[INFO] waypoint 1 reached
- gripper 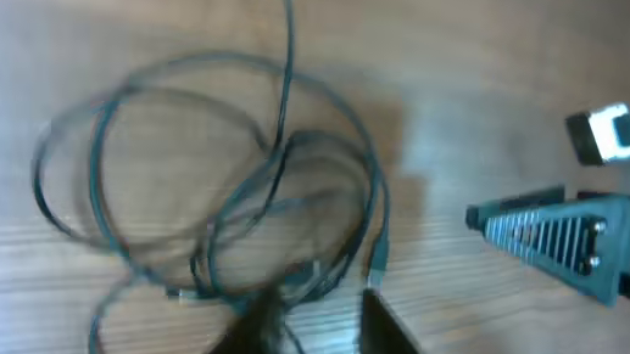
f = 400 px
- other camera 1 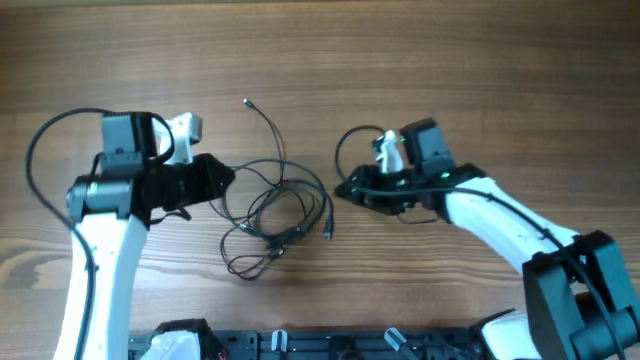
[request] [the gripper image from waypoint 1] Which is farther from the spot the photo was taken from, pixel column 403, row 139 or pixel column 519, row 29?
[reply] pixel column 519, row 29
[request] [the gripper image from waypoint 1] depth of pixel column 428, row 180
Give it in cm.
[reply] 36.0 centimeters
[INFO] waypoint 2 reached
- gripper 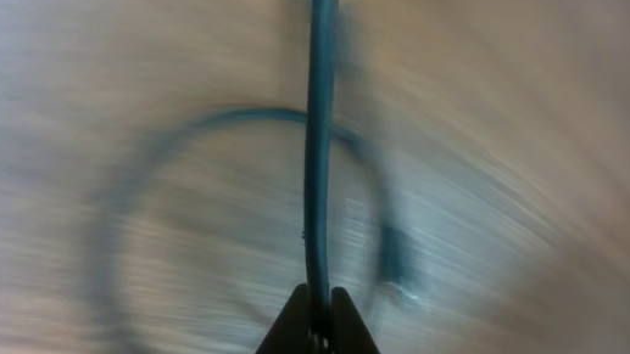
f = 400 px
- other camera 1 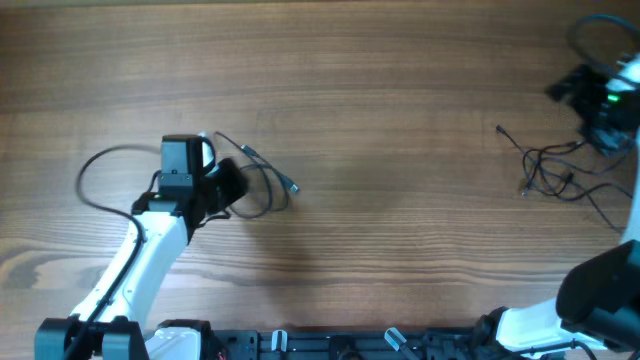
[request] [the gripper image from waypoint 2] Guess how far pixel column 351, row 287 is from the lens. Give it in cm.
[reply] 19.8 centimeters
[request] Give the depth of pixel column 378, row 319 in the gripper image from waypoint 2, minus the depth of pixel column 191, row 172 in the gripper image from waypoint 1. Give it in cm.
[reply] -4.6 centimeters
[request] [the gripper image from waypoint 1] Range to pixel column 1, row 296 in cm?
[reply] 21.6 centimeters
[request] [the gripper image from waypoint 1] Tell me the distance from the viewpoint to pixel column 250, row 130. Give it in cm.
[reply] 27.5 centimeters
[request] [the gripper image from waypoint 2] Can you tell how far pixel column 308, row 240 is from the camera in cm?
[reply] 17.9 centimeters
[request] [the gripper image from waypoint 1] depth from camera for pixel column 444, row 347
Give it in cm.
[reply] 39.1 centimeters
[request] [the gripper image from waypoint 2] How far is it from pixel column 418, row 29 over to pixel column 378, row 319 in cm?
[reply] 15.1 centimeters
